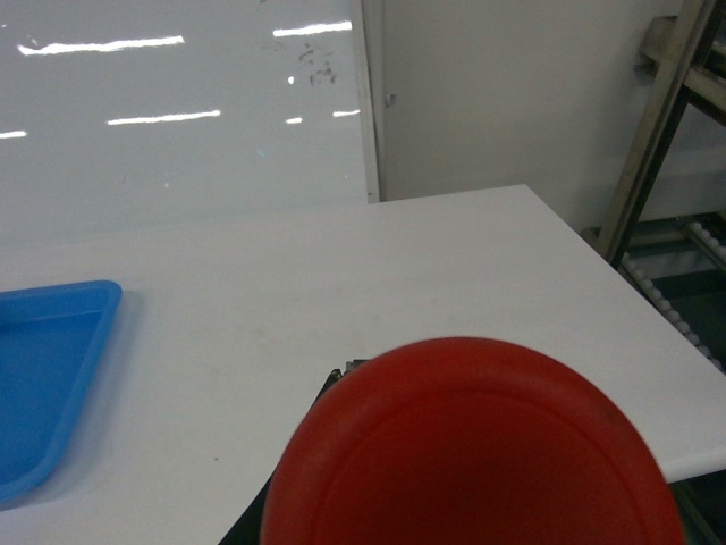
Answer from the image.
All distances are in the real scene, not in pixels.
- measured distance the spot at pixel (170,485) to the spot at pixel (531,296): 42 cm
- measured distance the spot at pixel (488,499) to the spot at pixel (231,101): 69 cm
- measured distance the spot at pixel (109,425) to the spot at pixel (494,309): 41 cm
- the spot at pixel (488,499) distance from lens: 7 cm
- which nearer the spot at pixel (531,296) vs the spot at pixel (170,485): the spot at pixel (170,485)
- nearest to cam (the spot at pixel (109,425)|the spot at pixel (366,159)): the spot at pixel (109,425)
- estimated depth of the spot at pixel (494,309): 53 cm
